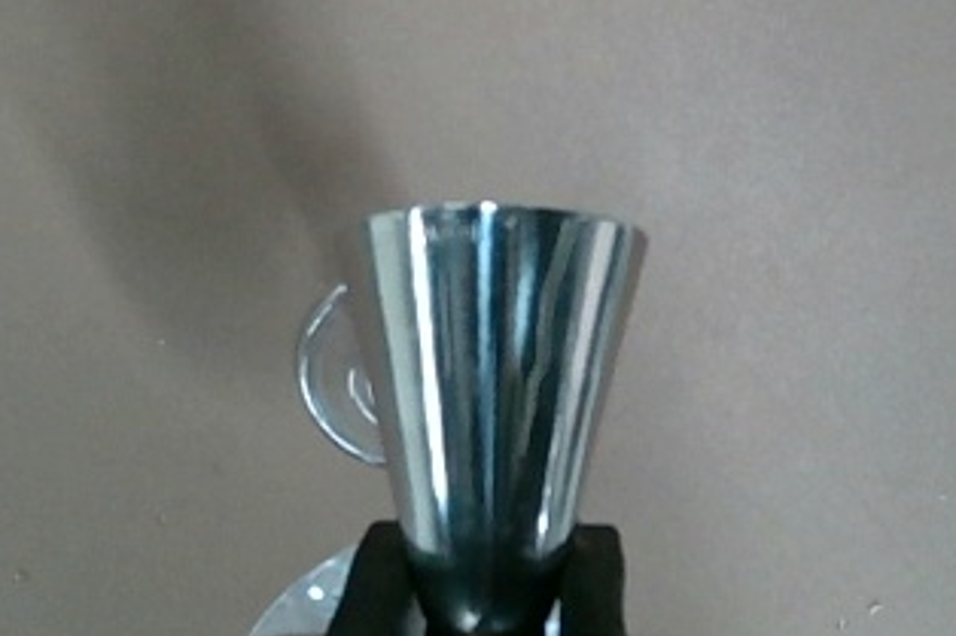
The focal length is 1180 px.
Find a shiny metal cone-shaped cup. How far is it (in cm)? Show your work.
Position in the image: (488, 305)
Edges: (414, 573), (506, 204)
Size in the image = √((506 − 414)² + (573 − 204)²) = 380 px
Actual size ≈ 4.7 cm
Depth = focal length × actual size / size in the image = 1180 × 4.7 / 380 = 14.6 cm
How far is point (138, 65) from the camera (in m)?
0.302
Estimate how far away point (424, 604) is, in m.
0.144
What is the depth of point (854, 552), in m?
0.387
